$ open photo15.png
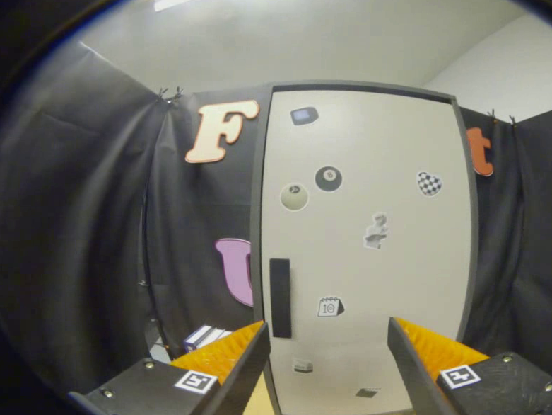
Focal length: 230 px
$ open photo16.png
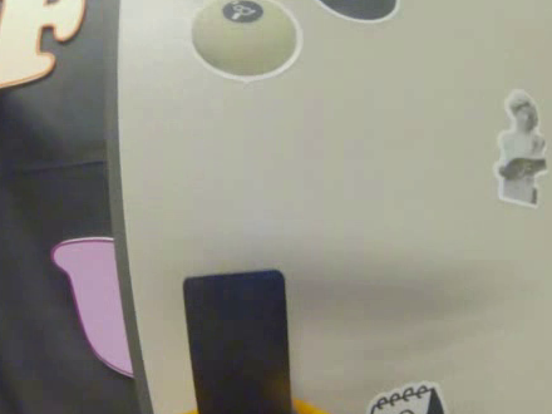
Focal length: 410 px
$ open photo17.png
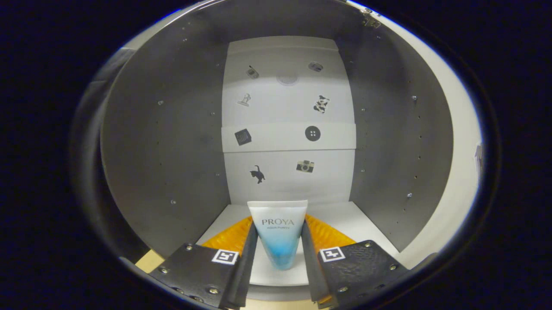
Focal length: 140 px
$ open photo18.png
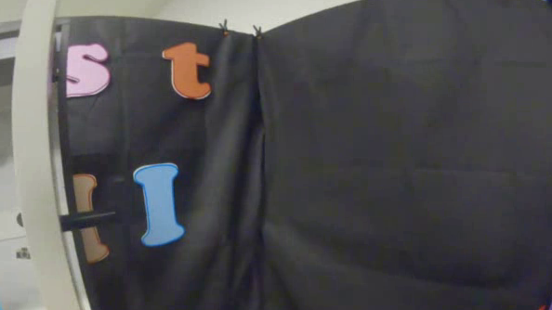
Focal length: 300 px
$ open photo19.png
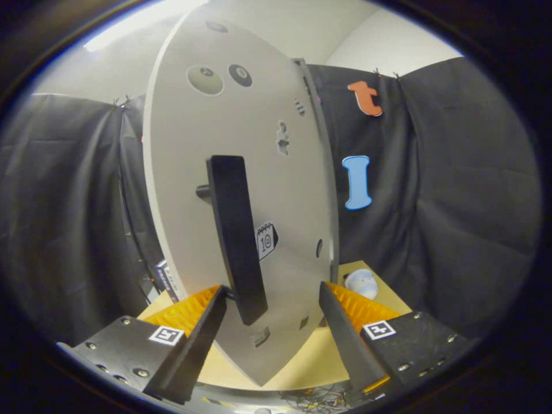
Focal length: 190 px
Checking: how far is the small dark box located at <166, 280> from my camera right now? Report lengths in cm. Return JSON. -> {"answer_cm": 62.6}
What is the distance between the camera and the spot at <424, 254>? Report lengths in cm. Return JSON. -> {"answer_cm": 84.2}
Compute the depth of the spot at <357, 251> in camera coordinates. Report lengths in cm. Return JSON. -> {"answer_cm": 100.0}
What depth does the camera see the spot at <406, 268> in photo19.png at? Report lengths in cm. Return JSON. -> {"answer_cm": 94.7}
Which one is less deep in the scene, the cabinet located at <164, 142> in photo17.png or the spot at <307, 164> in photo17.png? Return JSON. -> {"answer": "cabinet located at <164, 142> in photo17.png"}
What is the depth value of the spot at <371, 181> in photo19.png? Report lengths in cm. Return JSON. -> {"answer_cm": 90.2}
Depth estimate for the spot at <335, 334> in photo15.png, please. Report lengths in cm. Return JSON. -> {"answer_cm": 30.2}
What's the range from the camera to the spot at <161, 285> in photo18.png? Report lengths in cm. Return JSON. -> {"answer_cm": 91.7}
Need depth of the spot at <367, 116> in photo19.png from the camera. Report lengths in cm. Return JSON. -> {"answer_cm": 80.8}
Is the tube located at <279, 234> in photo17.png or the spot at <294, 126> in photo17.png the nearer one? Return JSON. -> {"answer": "tube located at <279, 234> in photo17.png"}
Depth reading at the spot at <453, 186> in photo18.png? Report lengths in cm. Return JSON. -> {"answer_cm": 71.2}
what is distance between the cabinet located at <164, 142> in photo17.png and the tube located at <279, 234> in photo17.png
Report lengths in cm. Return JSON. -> {"answer_cm": 19.9}
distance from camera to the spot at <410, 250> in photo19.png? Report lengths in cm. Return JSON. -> {"answer_cm": 91.2}
